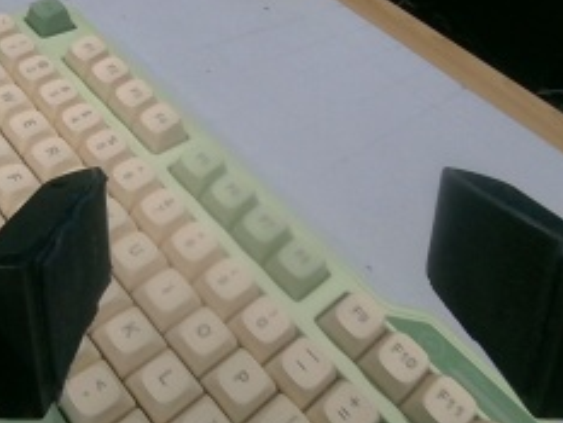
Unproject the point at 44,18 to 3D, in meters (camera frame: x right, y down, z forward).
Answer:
(-0.117, -0.096, 0.245)

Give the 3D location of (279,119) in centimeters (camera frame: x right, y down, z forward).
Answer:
(-0.2, -5.4, 30.8)

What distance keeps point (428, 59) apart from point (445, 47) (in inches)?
1.57

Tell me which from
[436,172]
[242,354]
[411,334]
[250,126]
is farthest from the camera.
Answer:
[436,172]

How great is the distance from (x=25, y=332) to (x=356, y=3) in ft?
1.54

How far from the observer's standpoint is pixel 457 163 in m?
0.33

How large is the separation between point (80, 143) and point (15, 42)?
2.68 inches

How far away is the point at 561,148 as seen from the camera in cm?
40.4

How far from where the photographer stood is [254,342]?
172 millimetres

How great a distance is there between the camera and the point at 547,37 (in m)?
1.52

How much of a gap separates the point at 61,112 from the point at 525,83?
5.395 feet

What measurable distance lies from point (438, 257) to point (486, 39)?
1.72m

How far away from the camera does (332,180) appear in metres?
0.29

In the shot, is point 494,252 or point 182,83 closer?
point 494,252

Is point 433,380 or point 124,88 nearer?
point 433,380

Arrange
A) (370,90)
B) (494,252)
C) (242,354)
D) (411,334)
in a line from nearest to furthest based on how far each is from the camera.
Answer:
(494,252), (242,354), (411,334), (370,90)

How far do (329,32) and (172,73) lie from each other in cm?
14.2

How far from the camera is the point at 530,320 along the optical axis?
8.1 cm

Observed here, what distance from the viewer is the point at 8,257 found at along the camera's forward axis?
0.07 meters

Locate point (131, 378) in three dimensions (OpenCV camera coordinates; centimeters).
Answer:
(-4.5, 5.0, 15.7)

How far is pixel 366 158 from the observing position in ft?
1.01

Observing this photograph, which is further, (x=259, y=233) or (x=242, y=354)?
(x=259, y=233)

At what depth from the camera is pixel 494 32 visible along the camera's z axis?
1.61 metres
